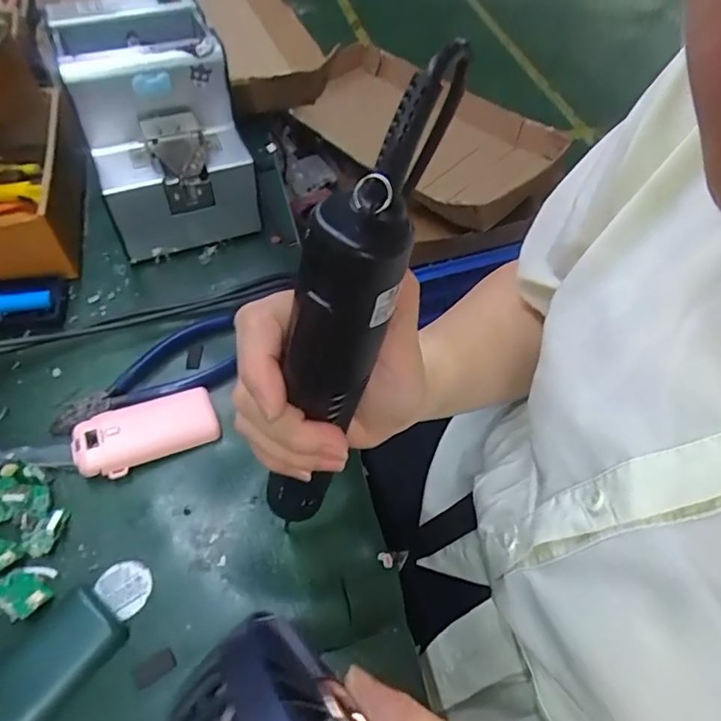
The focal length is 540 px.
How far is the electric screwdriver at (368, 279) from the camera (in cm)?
21.0
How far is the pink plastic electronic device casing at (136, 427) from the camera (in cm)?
38.3
